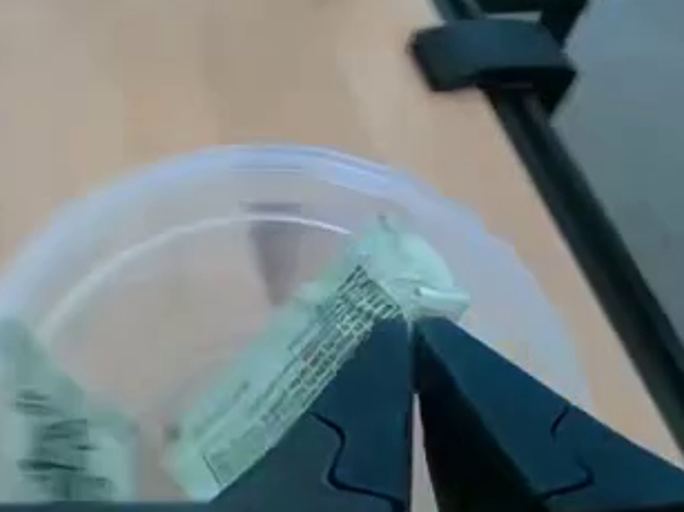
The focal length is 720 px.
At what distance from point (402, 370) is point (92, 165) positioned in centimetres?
14.7

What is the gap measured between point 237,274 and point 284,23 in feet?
0.351

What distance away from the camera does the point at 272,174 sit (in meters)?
0.149

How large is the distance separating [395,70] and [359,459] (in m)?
0.200

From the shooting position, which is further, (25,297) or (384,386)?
(25,297)

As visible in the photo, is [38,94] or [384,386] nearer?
[384,386]

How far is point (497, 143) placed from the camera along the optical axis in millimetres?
235

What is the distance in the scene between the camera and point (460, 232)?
0.473 feet

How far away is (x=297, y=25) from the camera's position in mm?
253

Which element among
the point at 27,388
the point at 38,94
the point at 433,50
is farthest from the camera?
the point at 433,50

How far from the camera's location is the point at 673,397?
7.58 inches

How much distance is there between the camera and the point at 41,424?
0.119m

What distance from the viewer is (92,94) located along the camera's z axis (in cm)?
22.0

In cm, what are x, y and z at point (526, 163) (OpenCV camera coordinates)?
(6.0, -3.0, 23.3)

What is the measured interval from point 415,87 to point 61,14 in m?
0.122

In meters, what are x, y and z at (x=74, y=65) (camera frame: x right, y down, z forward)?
(-0.085, -0.061, 0.225)

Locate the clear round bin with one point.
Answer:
(70, 308)

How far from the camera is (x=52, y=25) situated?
0.234m
